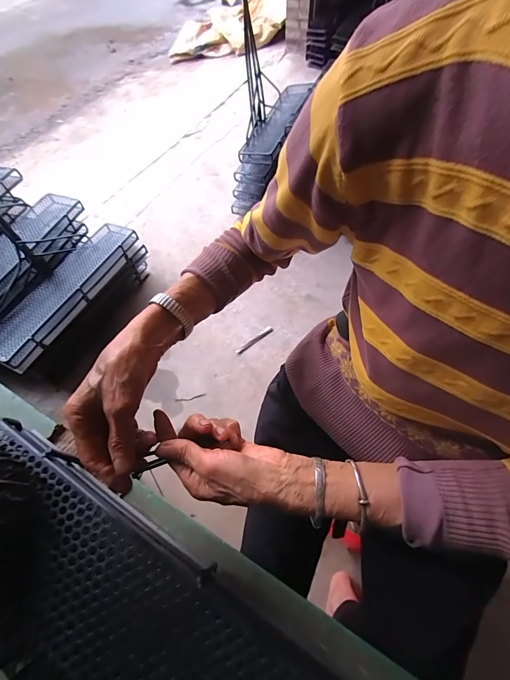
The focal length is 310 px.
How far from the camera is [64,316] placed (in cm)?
102.5

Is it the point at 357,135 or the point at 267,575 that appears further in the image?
the point at 267,575

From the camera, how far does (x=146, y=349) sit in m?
0.308

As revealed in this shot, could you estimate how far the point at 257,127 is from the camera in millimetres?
1397

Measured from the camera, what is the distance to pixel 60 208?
4.106ft

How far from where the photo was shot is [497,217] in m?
0.159

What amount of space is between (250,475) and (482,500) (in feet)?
0.622

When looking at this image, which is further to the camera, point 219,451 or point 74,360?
point 74,360

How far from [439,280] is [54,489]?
41.6 cm

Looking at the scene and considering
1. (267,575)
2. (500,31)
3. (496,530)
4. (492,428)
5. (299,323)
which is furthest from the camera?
(299,323)

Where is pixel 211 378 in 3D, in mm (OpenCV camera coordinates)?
(-160, 140, 1150)

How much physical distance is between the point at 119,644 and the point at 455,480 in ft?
1.081

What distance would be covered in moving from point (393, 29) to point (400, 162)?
6.3 cm

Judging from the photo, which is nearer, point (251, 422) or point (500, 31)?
point (500, 31)

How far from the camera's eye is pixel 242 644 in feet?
0.899

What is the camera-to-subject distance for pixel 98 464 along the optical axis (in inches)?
11.38

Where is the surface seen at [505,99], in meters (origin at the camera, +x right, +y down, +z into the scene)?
(0.106, -0.102, 0.133)

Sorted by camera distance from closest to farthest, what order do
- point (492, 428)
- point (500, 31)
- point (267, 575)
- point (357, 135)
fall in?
point (500, 31) < point (357, 135) < point (492, 428) < point (267, 575)

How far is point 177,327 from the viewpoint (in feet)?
1.139

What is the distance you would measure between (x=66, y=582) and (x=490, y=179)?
457mm

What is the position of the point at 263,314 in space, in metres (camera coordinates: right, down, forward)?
(0.035, -0.106, 1.278)

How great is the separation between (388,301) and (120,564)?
13.85 inches

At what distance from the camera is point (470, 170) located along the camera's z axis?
159mm
